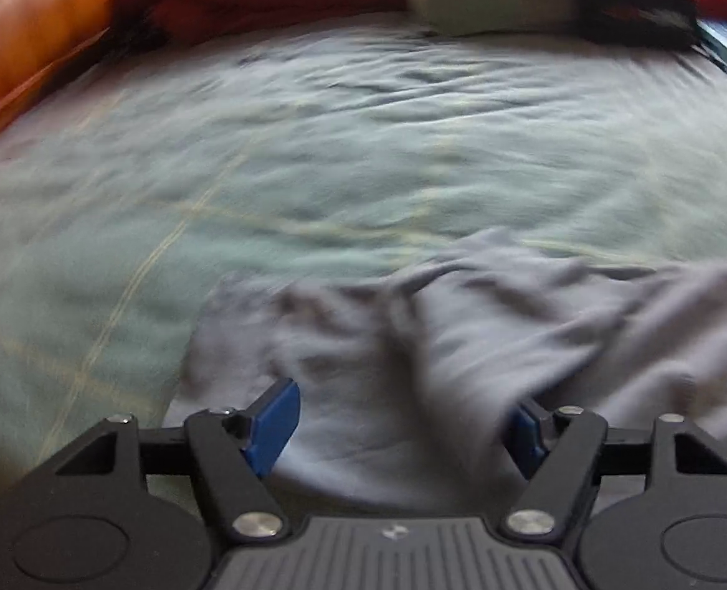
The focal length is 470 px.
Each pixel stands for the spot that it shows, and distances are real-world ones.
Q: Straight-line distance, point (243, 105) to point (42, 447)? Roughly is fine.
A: about 375 mm
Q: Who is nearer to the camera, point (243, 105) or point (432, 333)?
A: point (432, 333)
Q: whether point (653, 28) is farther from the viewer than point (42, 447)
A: yes
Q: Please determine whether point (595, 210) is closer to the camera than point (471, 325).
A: no
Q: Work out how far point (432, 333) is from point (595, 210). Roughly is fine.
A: about 150 mm
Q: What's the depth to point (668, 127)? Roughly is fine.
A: about 327 mm
